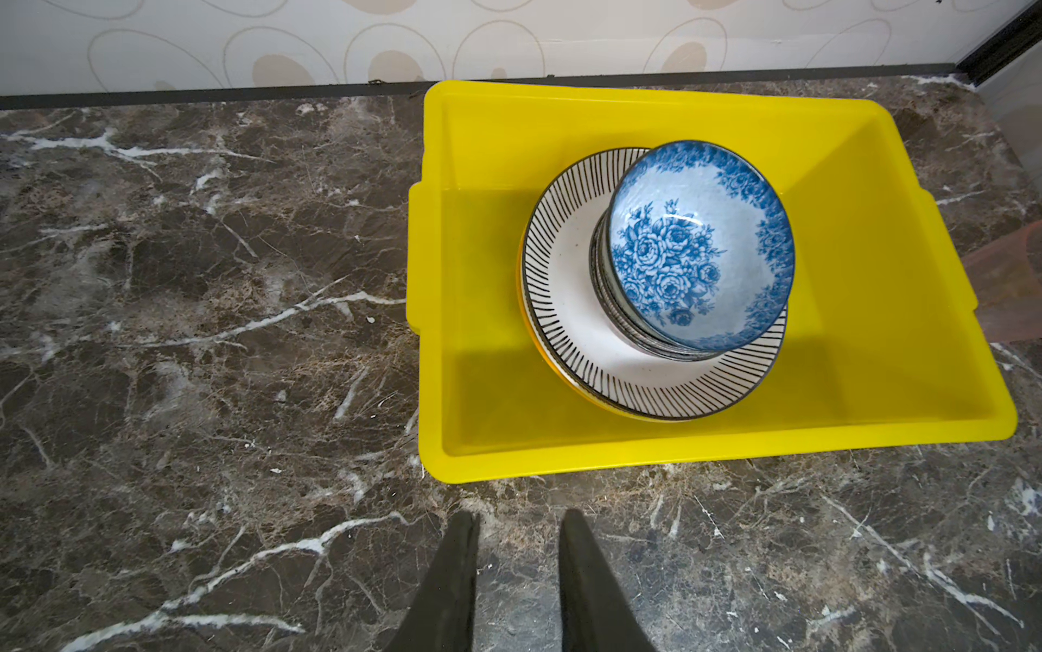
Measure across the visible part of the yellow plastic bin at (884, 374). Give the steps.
True size: about 24.1 cm
Edge pixels: (689, 92), (719, 458)
Size in pixels = sqrt((719 - 689)^2 + (458 - 92)^2) = 367 px
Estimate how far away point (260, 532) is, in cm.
25.3
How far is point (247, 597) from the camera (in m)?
0.242
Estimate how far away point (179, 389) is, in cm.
27.3
